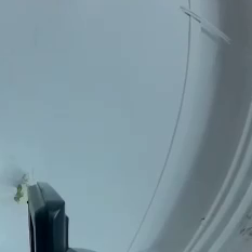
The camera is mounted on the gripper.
How far is point x=90, y=107 located from point x=48, y=166?
A) 0.701 meters B) 0.459 meters
B) 0.459 meters
Tell me by how much point x=126, y=245 is farther from the camera than point x=76, y=56.
A) 1.655 meters B) 0.753 meters
B) 0.753 meters
Of point x=90, y=107 and point x=28, y=128, which sits deeper in the scene?
A) point x=90, y=107 B) point x=28, y=128
A) point x=90, y=107
From where this photo was taken, how far away is point x=118, y=218?
A) 1.439 meters B) 0.756 meters
A) 1.439 meters
How far is it from point x=126, y=245 over to point x=118, y=218?
A) 0.575 meters B) 0.920 meters
A) 0.575 meters
between point x=48, y=166 and point x=162, y=228 which is further from camera
A) point x=48, y=166 B) point x=162, y=228
B) point x=162, y=228
Judging from the image, how far is point x=28, y=128 from point x=162, y=228?
A) 2.058 meters B) 3.529 meters C) 6.051 meters D) 10.375 meters
A) 2.058 meters
